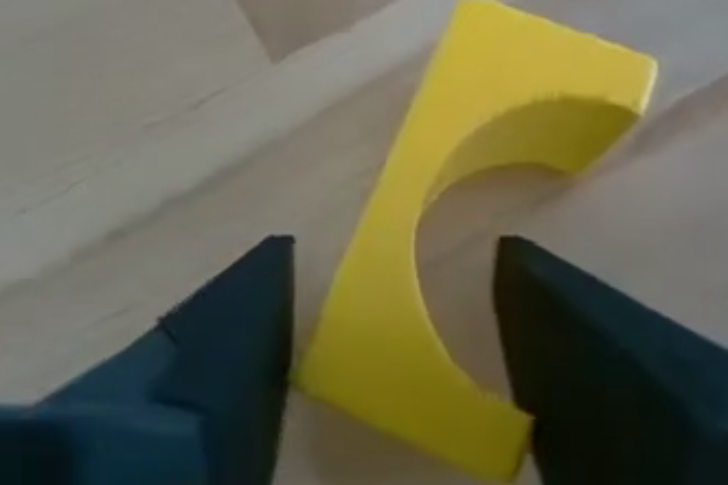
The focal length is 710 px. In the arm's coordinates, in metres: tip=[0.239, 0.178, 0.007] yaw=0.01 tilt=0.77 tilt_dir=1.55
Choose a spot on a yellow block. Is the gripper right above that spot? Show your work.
Yellow block: pixel (382, 275)
Going straight down, the gripper lands at: (387, 277)
Error right in the picture ≈ -0.003 m
Error up in the picture ≈ -0.005 m
Picture right, in the arm's axes = (cos(yaw), sin(yaw)) = (cos(0.01), sin(0.01)) = (1.000, 0.010)
Picture up, in the arm's axes = (-sin(yaw), cos(yaw)) = (-0.010, 1.000)
Move = error right * picture right + error up * picture up = -0.003 * (1.000, 0.010) + (-0.005) * (-0.010, 1.000) = (-0.003, -0.005) m
Goal = tip + move = (0.239, 0.178) + (-0.003, -0.005) = (0.236, 0.173) m
Length of the move = sqrt((-0.003)^2 + (-0.005)^2) = 0.006 m
Lined up (within 0.02 m)? 0.006 < 0.02, so yes
